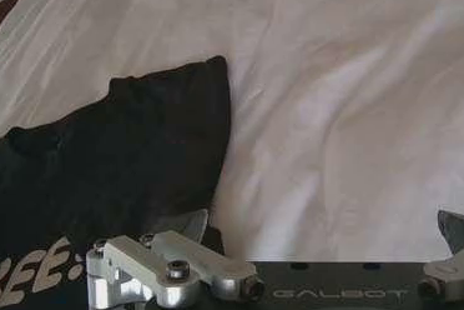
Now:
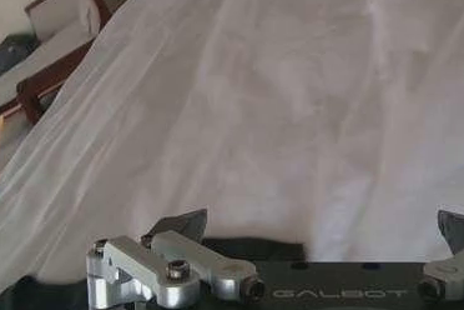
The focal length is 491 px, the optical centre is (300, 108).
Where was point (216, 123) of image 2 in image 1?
[157, 15]
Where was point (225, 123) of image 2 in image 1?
[164, 14]
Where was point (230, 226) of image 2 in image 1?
[175, 67]
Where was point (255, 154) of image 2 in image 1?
[189, 26]
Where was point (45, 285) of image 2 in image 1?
[33, 131]
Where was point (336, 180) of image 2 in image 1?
[247, 27]
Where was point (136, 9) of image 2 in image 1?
out of view
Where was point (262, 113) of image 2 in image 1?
[193, 2]
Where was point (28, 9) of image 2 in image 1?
out of view
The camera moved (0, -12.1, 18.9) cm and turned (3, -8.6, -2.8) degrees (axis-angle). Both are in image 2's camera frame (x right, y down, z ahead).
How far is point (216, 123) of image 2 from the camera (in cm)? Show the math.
Same point in image 1: (157, 15)
Lens distortion: small
Corrected for the turn = (157, 15) rotated by (-3, 8.6, 2.8) degrees = (239, 39)
Disparity in y = 39 − 123 = -84 px
Pixels from centre = 39 − 108 = -69 px
Depth = (focal length × move down − pixels from centre × move ahead) ÷ disparity = (491 × (-12.1) − (-69) × 18.9) ÷ (-84) = (-5941.1 − (-1304.1)) ÷ (-84) = -4637 ÷ (-84) = 55.2 cm
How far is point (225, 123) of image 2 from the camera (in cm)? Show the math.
Same point in image 1: (164, 14)
Lens distortion: small
Corrected for the turn = (164, 14) rotated by (-3, 8.6, 2.8) degrees = (245, 38)
Disparity in y = 38 − 123 = -85 px
Pixels from centre = 38 − 108 = -70 px
Depth = (focal length × move down − pixels from centre × move ahead) ÷ disparity = (491 × (-12.1) − (-70) × 18.9) ÷ (-85) = (-5941.1 − (-1323)) ÷ (-85) = -4618.1 ÷ (-85) = 54.3 cm
